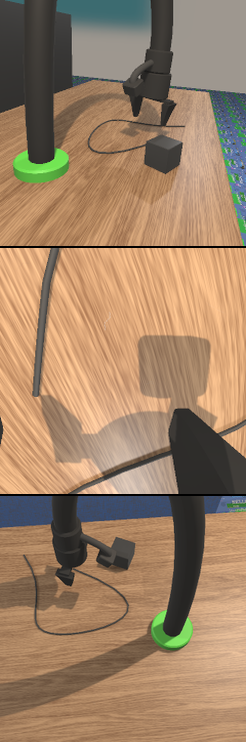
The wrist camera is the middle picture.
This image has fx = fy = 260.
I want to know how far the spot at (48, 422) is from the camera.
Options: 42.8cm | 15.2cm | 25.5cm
15.2cm
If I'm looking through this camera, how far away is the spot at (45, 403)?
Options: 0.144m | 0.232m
0.144m
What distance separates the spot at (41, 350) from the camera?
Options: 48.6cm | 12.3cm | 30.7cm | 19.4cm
12.3cm
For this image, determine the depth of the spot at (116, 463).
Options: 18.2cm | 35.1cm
18.2cm
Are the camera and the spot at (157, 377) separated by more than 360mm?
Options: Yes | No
No
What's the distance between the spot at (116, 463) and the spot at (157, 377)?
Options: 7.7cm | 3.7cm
7.7cm
